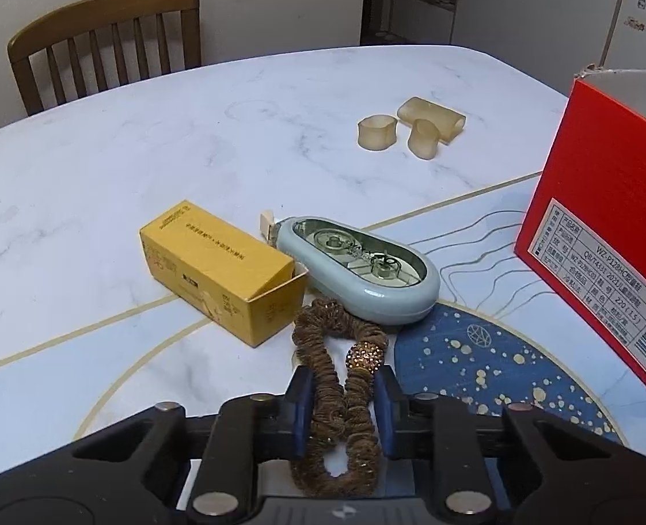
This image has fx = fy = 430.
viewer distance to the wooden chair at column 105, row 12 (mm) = 760
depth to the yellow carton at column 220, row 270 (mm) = 174
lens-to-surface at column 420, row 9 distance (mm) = 2453
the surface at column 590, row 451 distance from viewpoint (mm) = 68
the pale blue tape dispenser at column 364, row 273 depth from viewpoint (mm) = 192
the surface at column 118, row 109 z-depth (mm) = 352
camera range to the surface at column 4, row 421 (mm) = 149
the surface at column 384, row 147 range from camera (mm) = 304
